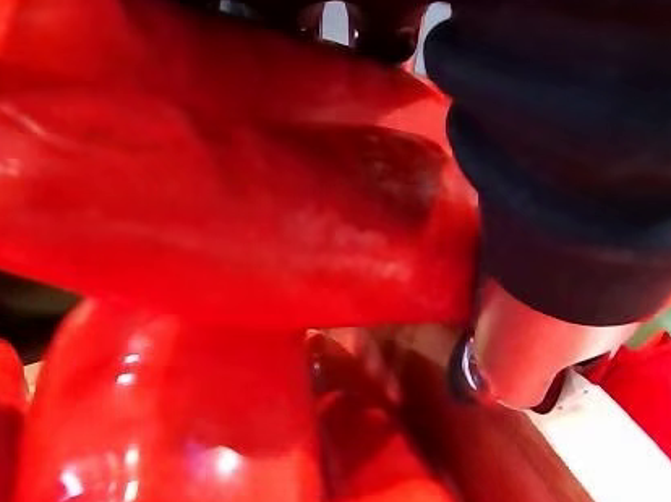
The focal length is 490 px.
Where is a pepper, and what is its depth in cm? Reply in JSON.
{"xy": [167, 501], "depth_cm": 7.9}
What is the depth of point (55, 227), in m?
0.080
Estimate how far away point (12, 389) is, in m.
0.113
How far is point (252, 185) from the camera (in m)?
0.085
